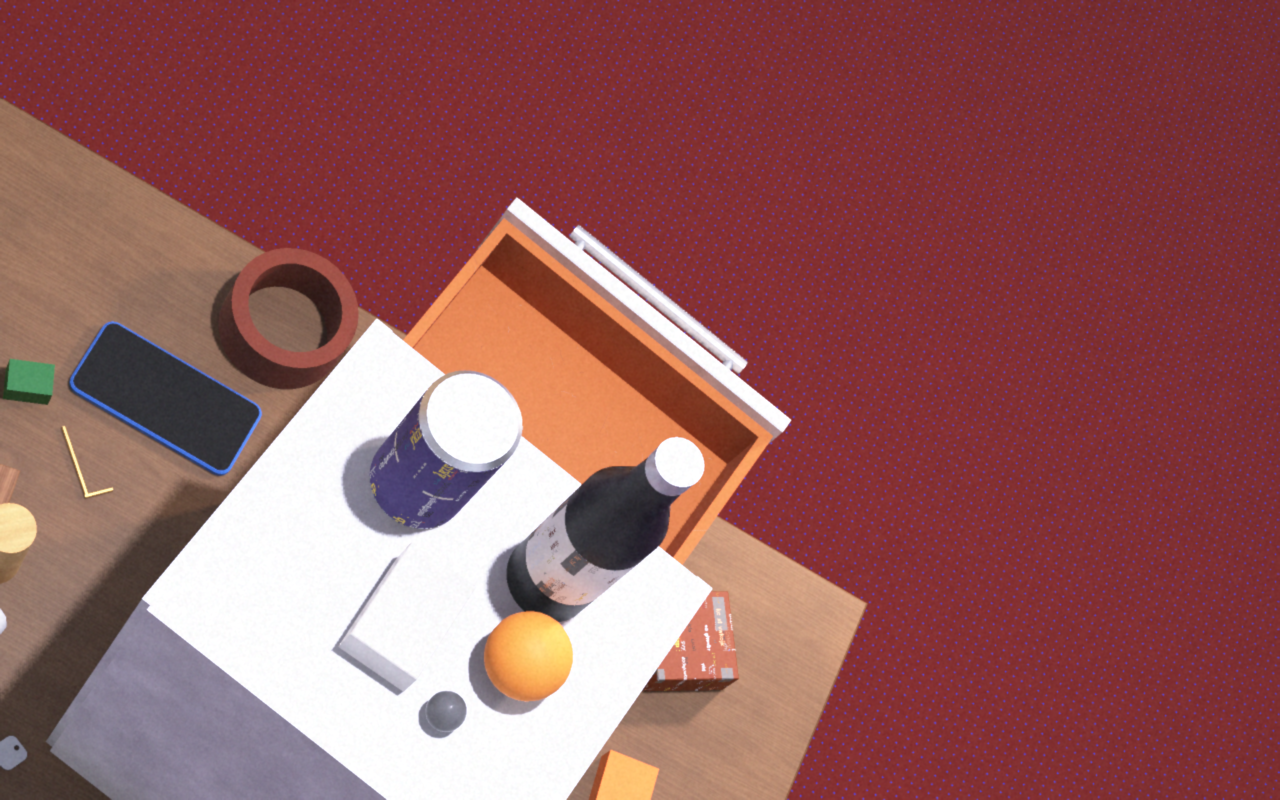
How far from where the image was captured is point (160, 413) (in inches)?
81.14

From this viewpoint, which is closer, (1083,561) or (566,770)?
(566,770)

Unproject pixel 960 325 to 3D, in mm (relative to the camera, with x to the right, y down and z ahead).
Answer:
(420, -98, 3466)

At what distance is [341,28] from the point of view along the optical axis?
10.790 ft

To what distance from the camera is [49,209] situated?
2.097 meters

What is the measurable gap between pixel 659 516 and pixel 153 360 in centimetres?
64.4

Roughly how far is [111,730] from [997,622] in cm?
170.2

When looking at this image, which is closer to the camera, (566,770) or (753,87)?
(566,770)

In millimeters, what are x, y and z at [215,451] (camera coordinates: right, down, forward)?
(-332, 40, 2066)

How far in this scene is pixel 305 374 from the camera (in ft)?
6.859

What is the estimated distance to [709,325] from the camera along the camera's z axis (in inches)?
131.03

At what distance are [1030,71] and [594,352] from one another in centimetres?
190.2

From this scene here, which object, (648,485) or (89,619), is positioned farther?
(89,619)

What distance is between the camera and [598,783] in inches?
81.73

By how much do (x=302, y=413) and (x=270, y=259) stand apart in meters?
0.415

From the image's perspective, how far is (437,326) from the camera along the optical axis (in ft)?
6.110

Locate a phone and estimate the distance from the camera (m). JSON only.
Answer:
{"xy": [165, 398], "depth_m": 2.067}

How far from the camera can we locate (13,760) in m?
1.930
